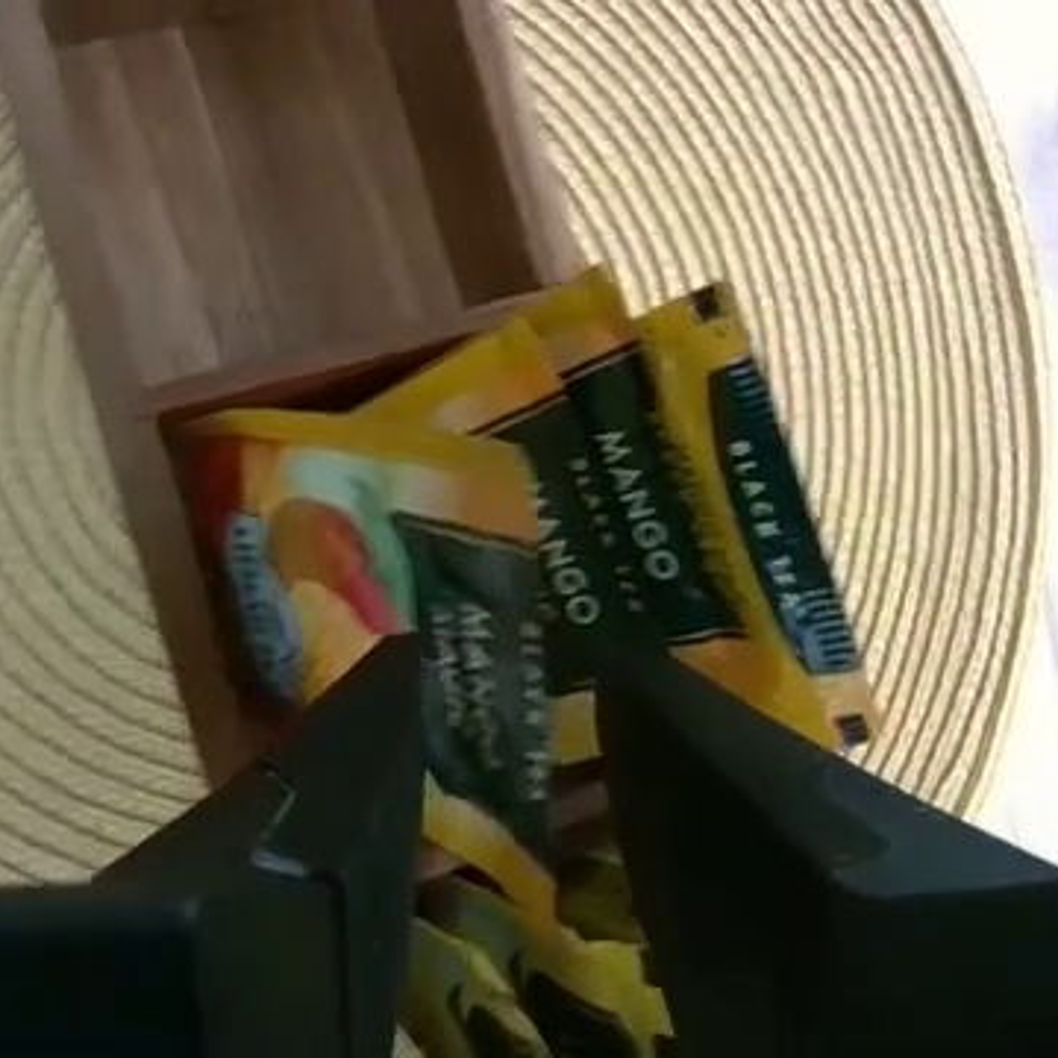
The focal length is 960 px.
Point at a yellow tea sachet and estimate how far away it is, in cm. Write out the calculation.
Pixel: (715, 392)
Endpoints: (707, 542), (806, 507)
Span in the image = √((806 − 707)² + (542 − 507)²) = 105 px
True span ≈ 1.4 cm
Distance from the camera = focal length × true span ÷ span in the image = 960 × 1.4 ÷ 105 = 12.8 cm
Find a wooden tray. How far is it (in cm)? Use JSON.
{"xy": [289, 174], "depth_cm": 18.4}
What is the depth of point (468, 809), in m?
0.127
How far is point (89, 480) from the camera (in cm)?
18.0
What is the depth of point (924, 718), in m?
0.224
